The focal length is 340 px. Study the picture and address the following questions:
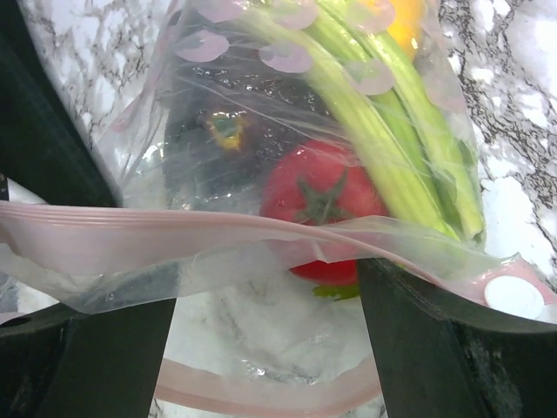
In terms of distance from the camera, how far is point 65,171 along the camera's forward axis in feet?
0.29

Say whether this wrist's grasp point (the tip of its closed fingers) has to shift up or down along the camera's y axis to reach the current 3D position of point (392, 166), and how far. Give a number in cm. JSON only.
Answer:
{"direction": "up", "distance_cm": 4.2}

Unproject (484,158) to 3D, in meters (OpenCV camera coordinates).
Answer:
(0.137, -0.035, 0.228)

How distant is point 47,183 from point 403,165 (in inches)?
5.80

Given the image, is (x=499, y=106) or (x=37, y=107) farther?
(x=499, y=106)

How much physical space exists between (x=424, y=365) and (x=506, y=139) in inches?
8.23

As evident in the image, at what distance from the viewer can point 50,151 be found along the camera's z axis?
8.7 cm

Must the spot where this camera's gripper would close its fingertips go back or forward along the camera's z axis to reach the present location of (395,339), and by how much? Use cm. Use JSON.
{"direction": "back", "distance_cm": 5.1}

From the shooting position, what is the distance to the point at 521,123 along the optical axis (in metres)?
0.23

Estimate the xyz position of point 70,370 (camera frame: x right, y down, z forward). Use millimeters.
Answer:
(-44, 34, 71)

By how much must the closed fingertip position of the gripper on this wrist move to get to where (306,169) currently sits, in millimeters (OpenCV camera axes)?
(20, -41, 31)

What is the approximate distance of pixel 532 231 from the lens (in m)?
0.21

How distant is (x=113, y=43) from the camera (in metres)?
0.33

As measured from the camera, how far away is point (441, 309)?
79mm

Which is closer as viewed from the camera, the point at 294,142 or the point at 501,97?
the point at 294,142

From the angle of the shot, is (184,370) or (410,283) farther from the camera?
(184,370)

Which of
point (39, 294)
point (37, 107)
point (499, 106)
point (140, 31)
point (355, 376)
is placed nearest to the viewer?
point (37, 107)

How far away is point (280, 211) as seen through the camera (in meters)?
0.18

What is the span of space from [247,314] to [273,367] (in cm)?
3.7

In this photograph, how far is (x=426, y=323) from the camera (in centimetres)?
7.6

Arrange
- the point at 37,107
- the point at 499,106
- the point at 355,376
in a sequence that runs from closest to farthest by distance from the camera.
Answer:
1. the point at 37,107
2. the point at 355,376
3. the point at 499,106

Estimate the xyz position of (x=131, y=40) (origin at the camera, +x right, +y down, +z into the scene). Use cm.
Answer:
(-14.5, -16.5, 32.8)

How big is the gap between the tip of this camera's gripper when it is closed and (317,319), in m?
0.09

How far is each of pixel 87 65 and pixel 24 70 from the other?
30.4 cm

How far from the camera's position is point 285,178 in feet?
0.60

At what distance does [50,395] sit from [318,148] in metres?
0.15

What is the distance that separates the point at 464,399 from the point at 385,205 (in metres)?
0.11
